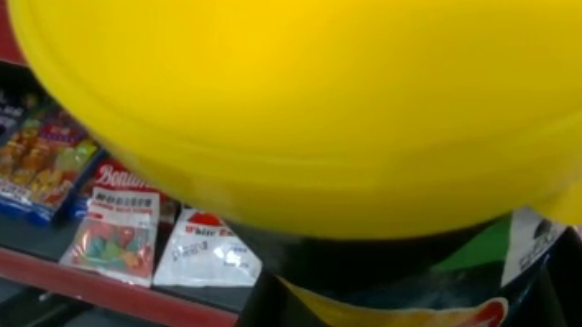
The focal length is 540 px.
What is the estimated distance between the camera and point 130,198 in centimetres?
74.2

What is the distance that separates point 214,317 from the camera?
67.5 centimetres

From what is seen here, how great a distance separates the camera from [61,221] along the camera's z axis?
0.773 meters

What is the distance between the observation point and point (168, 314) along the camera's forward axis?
702 mm

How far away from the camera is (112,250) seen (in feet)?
2.377

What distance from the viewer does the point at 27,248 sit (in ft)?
2.480

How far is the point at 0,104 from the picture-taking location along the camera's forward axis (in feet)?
3.032

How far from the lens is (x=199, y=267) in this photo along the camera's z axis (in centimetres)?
68.9
